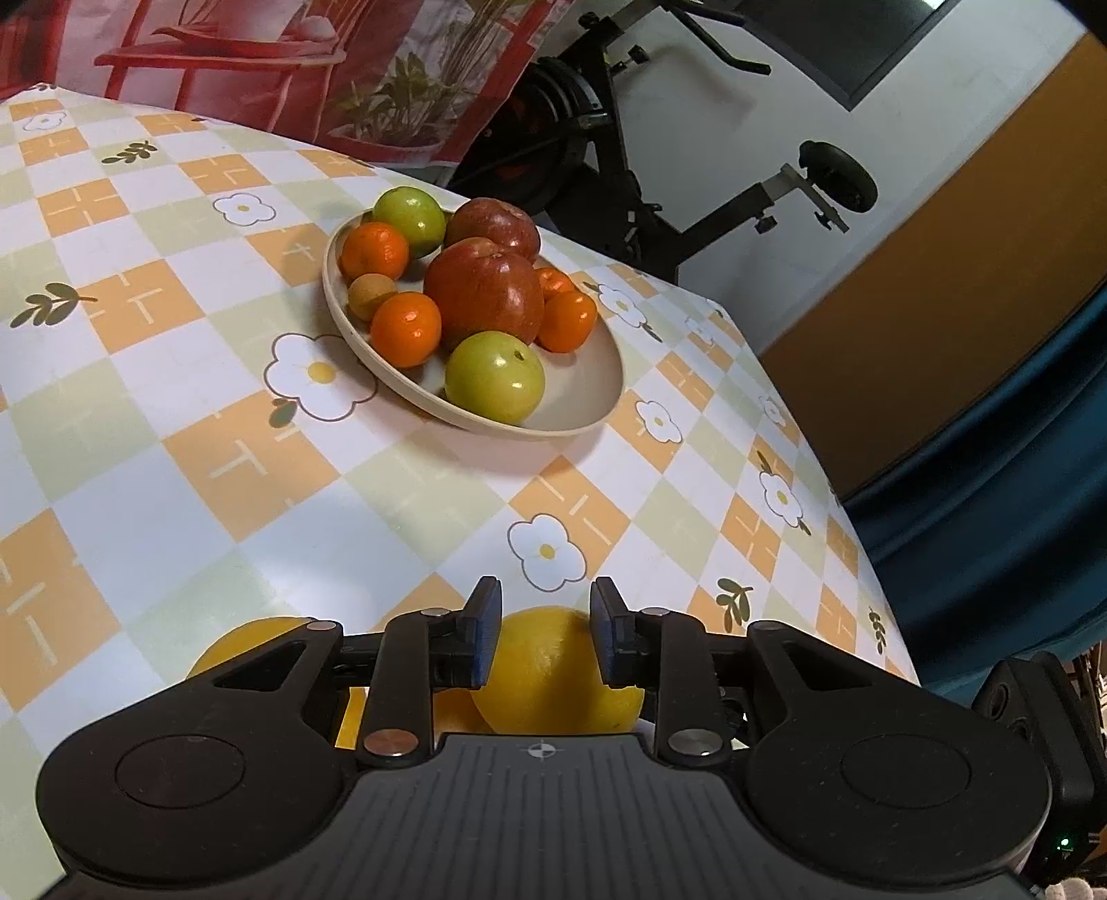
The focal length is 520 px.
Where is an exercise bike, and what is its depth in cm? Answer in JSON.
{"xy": [562, 111], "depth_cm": 106.2}
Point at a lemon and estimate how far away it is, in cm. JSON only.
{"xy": [544, 685], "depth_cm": 14.3}
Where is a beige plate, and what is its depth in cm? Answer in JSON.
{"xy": [586, 379], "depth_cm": 32.8}
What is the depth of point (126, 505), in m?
0.143
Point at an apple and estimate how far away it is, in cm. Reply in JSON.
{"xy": [493, 376], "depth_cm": 23.0}
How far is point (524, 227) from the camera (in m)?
0.301
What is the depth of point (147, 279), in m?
0.193
